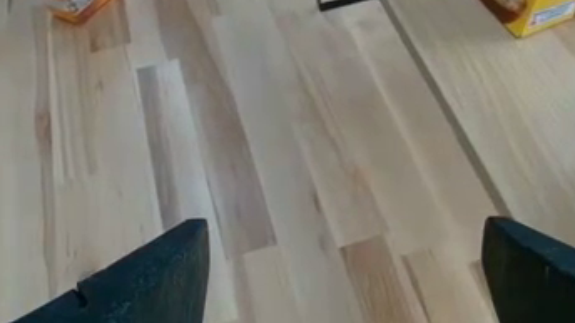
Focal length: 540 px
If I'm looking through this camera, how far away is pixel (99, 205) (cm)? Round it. 47 cm
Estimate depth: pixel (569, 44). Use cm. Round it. 34 cm
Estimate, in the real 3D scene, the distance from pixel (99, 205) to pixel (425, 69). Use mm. 299 mm
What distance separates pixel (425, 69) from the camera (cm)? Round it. 34 cm
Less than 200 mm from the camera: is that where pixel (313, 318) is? No
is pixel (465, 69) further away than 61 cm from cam No
